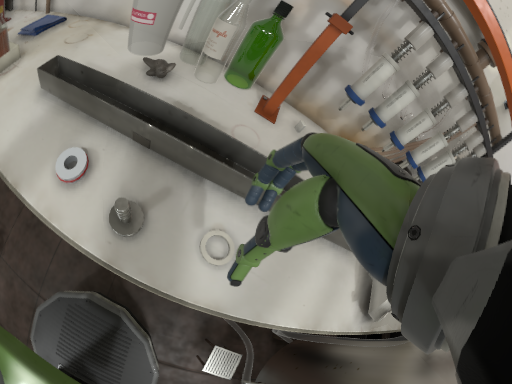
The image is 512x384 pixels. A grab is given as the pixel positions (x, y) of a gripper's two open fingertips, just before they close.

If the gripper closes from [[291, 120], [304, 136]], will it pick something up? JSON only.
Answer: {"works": true}

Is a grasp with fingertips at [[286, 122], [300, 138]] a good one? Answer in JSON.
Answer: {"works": false, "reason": "misses"}

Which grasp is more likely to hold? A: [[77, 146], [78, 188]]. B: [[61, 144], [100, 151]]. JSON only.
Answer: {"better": "A", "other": "slips"}

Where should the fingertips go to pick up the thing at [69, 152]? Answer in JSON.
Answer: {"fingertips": [[52, 181], [93, 154]]}

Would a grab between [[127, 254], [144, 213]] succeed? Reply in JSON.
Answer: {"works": false, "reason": "slips"}

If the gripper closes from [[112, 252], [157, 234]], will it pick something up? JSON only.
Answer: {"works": false, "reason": "misses"}

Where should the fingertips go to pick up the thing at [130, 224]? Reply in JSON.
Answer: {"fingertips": [[113, 233], [137, 197]]}

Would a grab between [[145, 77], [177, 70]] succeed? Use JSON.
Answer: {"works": true}

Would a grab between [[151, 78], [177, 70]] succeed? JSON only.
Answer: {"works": true}

